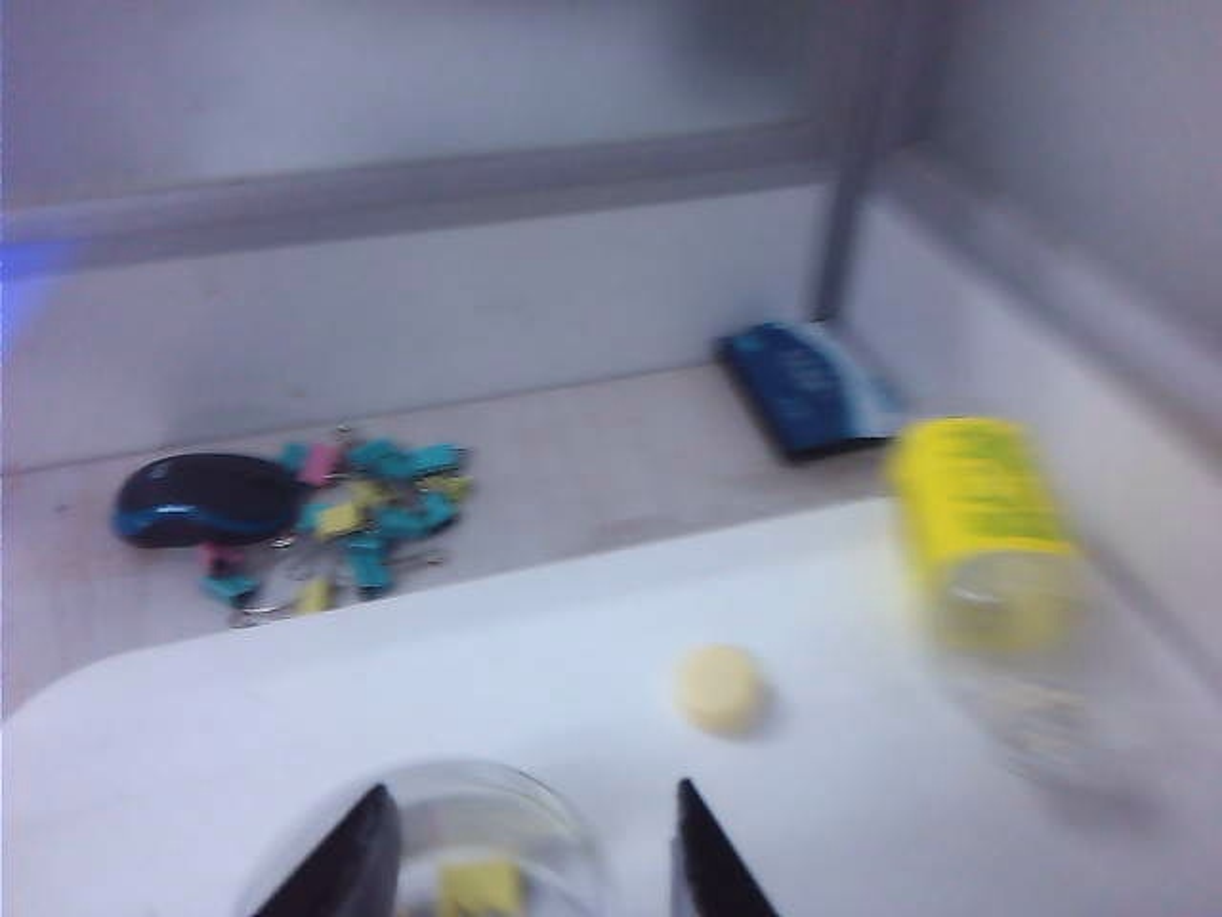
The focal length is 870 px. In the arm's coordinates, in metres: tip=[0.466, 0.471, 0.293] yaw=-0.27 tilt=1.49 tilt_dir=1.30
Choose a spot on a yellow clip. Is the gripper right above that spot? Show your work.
Yellow clip: pixel (485, 887)
Spot straight below the gripper: below the image
Error right in the image ≈ -0.033 m
Error up in the image ≈ 0.092 m
Image right, in the arm's axes = (cos(yaw), sin(yaw)) = (cos(-0.27), sin(-0.27)) = (0.964, -0.267)
Image up, in the arm's axes = (-sin(yaw), cos(yaw)) = (0.267, 0.964)
Move = error right × image right + error up × image up = -0.033 × (0.964, -0.267) + 0.092 × (0.267, 0.964) = (-0.007, 0.097) m
Target = tip + move = (0.466, 0.471) + (-0.007, 0.097) = (0.459, 0.568) m
Length of the move = √((-0.007)² + 0.097²) = 0.097 m
Lined up (within 0.02 m)? 0.097 ≥ 0.02, so no
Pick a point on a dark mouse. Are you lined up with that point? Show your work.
Dark mouse: pixel (197, 497)
Spot straight below the gripper: below the image
Error right in the image ≈ -0.226 m
Error up in the image ≈ 0.313 m
Image right, in the arm's axes = (cos(yaw), sin(yaw)) = (cos(-0.27), sin(-0.27)) = (0.964, -0.267)
Image up, in the arm's axes = (-sin(yaw), cos(yaw)) = (0.267, 0.964)
Move = error right × image right + error up × image up = -0.226 × (0.964, -0.267) + 0.313 × (0.267, 0.964) = (-0.134, 0.362) m
Target = tip + move = (0.466, 0.471) + (-0.134, 0.362) = (0.332, 0.833) m
Length of the move = √((-0.134)² + 0.362²) = 0.386 m
Lined up (within 0.02 m)? 0.386 ≥ 0.02, so no
